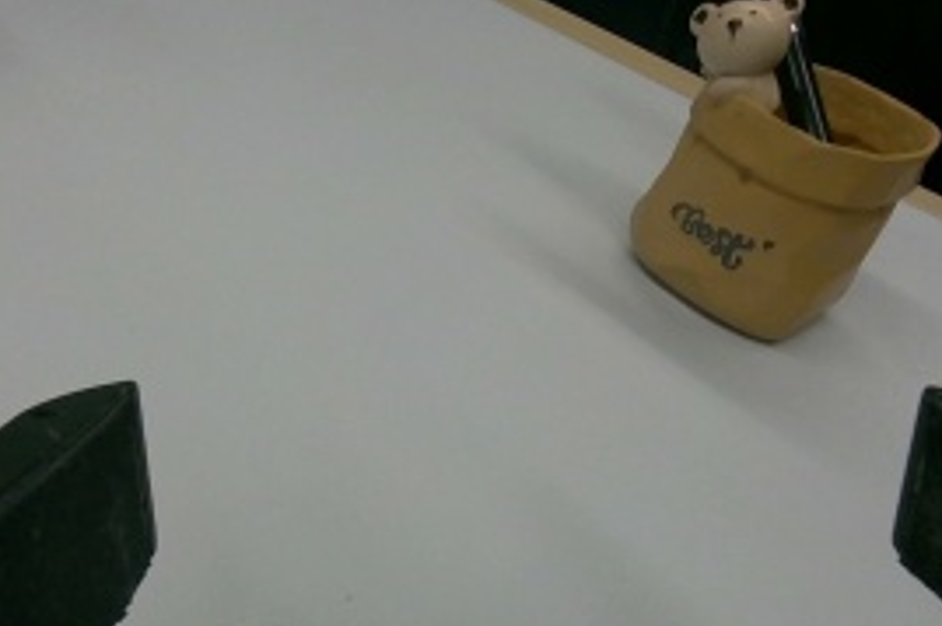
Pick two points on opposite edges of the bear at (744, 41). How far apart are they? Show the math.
Physical span ≈ 3.1 cm
Opposite edges: (691, 29), (787, 51)
Span in the image = √((787 - 691)² + (51 - 29)²) = 98 px
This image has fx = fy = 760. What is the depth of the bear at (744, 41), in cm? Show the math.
Depth = focal length × physical span / span in the image = 760 × 3.1 / 98 = 24.0 cm
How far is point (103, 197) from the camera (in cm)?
28.0
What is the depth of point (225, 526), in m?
0.186
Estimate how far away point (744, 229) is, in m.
0.256
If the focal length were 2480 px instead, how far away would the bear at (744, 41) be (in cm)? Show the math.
Depth = focal length × physical span / span in the image = 2480 × 3.1 / 98 = 78.4 cm
